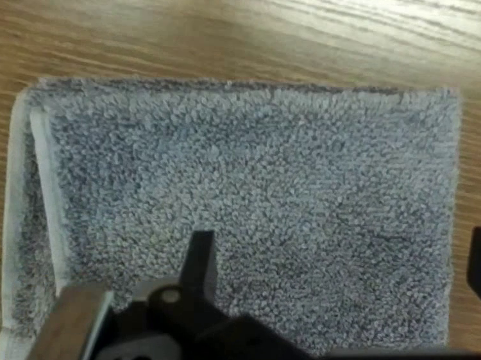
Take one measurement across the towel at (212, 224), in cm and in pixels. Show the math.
True size ≈ 20.3 cm
Edge pixels: (4, 220), (451, 229)
Apparent size = √((451 - 4)² + (229 - 220)²) = 447 px
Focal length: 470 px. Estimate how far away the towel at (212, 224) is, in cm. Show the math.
Distance = focal length × true size / apparent size = 470 × 20.3 / 447 = 21.3 cm
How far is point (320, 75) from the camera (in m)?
0.210
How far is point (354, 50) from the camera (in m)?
0.209
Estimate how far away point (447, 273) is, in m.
0.225
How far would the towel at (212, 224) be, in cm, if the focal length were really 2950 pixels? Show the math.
Distance = focal length × true size / apparent size = 2950 × 20.3 / 447 = 134.0 cm
